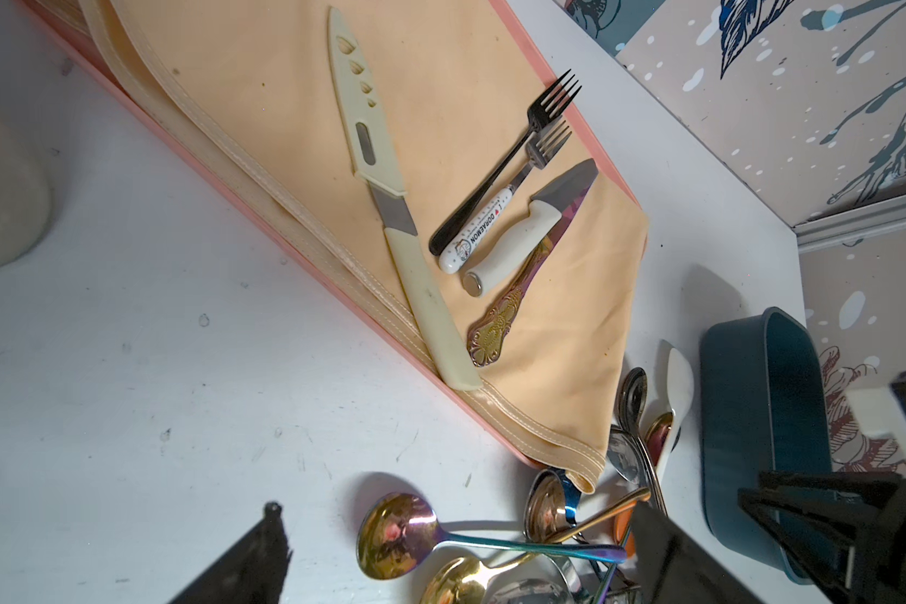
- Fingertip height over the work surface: 12 cm.
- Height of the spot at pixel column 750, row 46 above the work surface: 7 cm.
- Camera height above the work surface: 21 cm.
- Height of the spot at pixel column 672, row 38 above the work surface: 3 cm.
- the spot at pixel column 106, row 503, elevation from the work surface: 0 cm.
